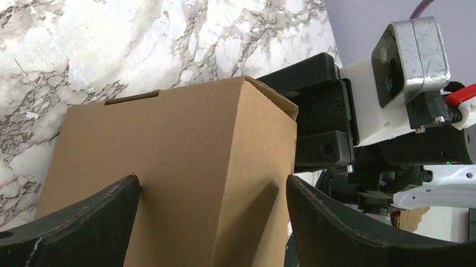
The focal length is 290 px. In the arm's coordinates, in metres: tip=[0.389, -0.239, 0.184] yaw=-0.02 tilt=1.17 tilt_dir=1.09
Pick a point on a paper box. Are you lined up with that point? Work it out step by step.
Paper box: at (202, 136)
Going straight down, the gripper lands at: (211, 181)
Offset right in the picture ≈ -0.012 m
Offset up in the picture ≈ 0.021 m
Picture right, in the arm's axes = (cos(yaw), sin(yaw)) = (cos(-0.02), sin(-0.02)) = (1.000, -0.020)
Picture up, in the arm's axes = (-sin(yaw), cos(yaw)) = (0.020, 1.000)
Move = offset right × picture right + offset up × picture up = -0.012 × (1.000, -0.020) + 0.021 × (0.020, 1.000) = (-0.012, 0.021) m
Goal = tip + move = (0.389, -0.239) + (-0.012, 0.021) = (0.377, -0.218) m
Distance to move = √((-0.012)² + 0.021²) = 0.024 m
Lined up (within 0.02 m)? 0.024 ≥ 0.02, so no
